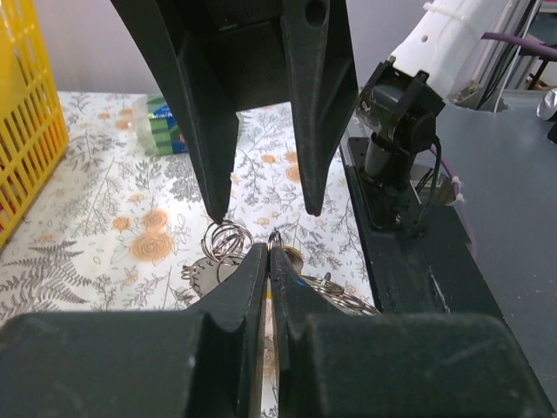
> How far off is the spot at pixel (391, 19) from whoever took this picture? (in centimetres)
60.9 centimetres.
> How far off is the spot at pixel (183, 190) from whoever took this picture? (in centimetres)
44.7 centimetres.
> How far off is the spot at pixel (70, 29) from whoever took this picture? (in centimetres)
60.0 centimetres.
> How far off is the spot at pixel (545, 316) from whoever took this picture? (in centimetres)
33.0 centimetres.
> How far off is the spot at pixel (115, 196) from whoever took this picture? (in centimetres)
43.4 centimetres.
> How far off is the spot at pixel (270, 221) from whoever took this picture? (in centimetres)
41.1 centimetres.
